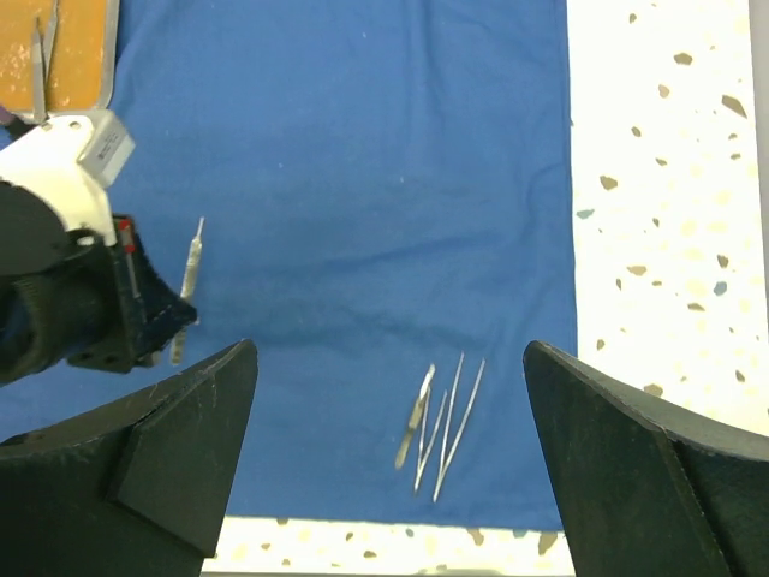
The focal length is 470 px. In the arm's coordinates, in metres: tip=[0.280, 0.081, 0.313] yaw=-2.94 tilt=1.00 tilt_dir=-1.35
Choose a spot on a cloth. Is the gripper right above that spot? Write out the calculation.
Cloth: at (367, 150)
Spot straight below the gripper: (404, 355)
Offset right in the picture ≈ -0.036 m
Offset up in the picture ≈ 0.196 m
Picture right, in the arm's axes = (cos(yaw), sin(yaw)) = (cos(-2.94), sin(-2.94)) = (-0.980, -0.200)
Picture up, in the arm's axes = (-sin(yaw), cos(yaw)) = (0.200, -0.980)
Move = offset right × picture right + offset up × picture up = -0.036 × (-0.980, -0.200) + 0.196 × (0.200, -0.980) = (0.074, -0.185) m
New position = tip + move = (0.280, 0.081) + (0.074, -0.185) = (0.354, -0.104) m
Distance to move = √(0.074² + (-0.185)²) = 0.199 m
Lined up (within 0.02 m)? 0.199 ≥ 0.02, so no
